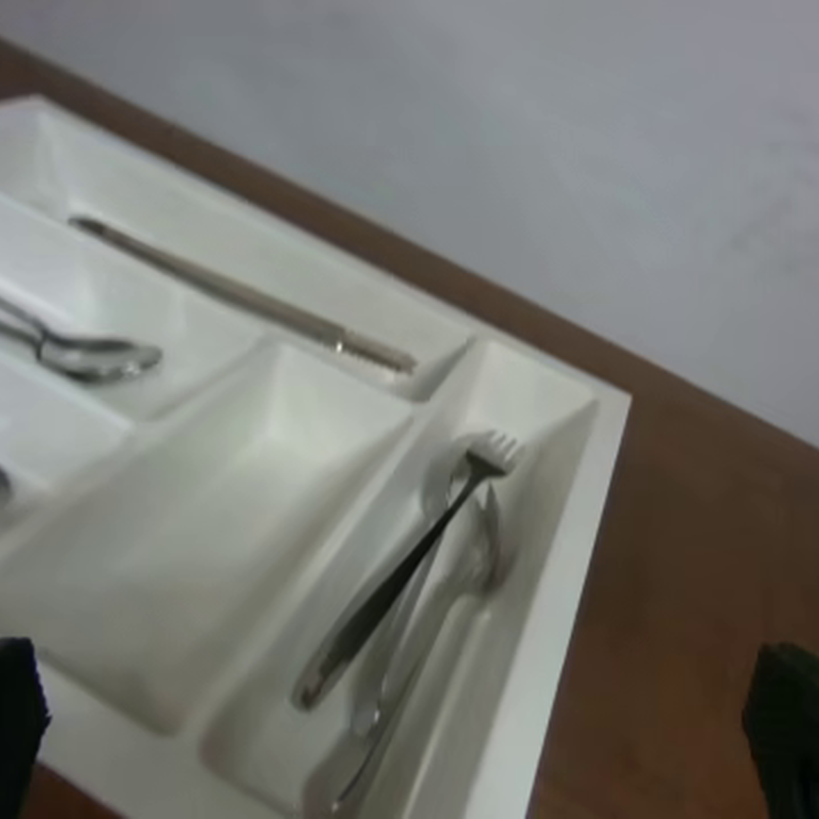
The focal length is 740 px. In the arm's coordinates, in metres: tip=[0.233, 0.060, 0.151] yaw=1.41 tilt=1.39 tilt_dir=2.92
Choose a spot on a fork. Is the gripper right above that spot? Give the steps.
Fork: pixel (492, 456)
Going straight down, the gripper lands: below the image
Error right in the image ≈ 0.105 m
Error up in the image ≈ 0.250 m
Image right, in the arm's axes = (cos(yaw), sin(yaw)) = (cos(1.41), sin(1.41)) = (0.160, 0.987)
Image up, in the arm's axes = (-sin(yaw), cos(yaw)) = (-0.987, 0.160)
Move = error right × image right + error up × image up = 0.105 × (0.160, 0.987) + 0.250 × (-0.987, 0.160) = (-0.230, 0.144) m
Target = tip + move = (0.233, 0.060) + (-0.230, 0.144) = (0.003, 0.204) m
Length of the move = √((-0.230)² + 0.144²) = 0.271 m
Lined up (within 0.02 m)? 0.271 ≥ 0.02, so no
